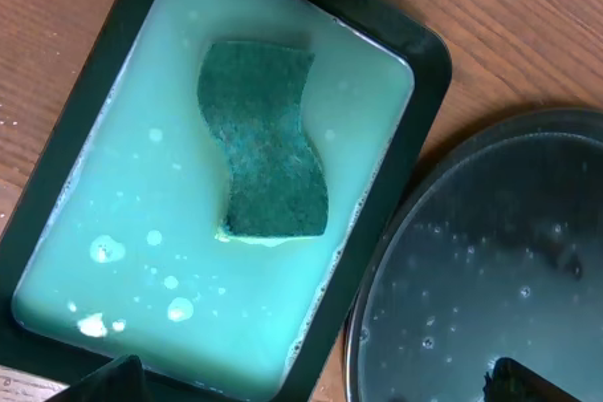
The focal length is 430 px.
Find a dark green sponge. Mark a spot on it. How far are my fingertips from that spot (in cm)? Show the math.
Where the fingertips would meet: at (313, 380), depth ≈ 9.5 cm
Dark green sponge: at (264, 138), depth ≈ 25.0 cm
Ahead = object depth − fingertip depth = 25.0 − 9.5 = 15.5 cm
Right of the fingertips ≈ -3.0 cm
Down from the fingertips ≈ -8.5 cm
Total distance = √(ahead² + right² + down²) = √(15.5² + (-3.0)² + (-8.5)²) = 17.9 cm
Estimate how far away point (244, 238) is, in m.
0.254
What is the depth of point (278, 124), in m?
0.252
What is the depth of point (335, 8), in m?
0.274
